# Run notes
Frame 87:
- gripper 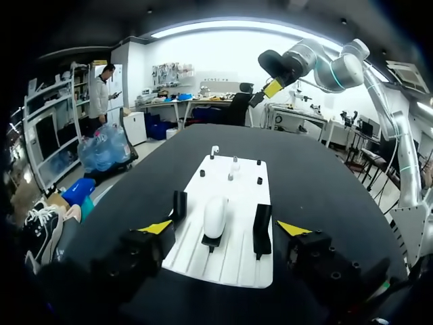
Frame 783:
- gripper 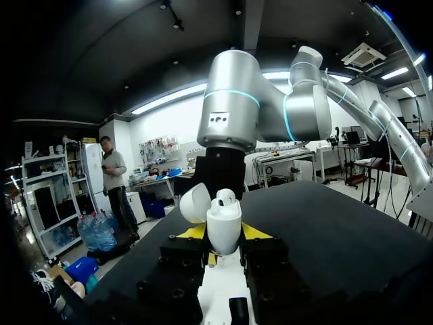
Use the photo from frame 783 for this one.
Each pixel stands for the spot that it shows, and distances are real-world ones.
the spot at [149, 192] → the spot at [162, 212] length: 91.8 centimeters
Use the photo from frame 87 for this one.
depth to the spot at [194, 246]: 16.7 centimeters
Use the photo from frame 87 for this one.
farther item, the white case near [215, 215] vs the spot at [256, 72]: the spot at [256, 72]
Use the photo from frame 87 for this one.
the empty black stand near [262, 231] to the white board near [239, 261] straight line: 4.8 centimeters
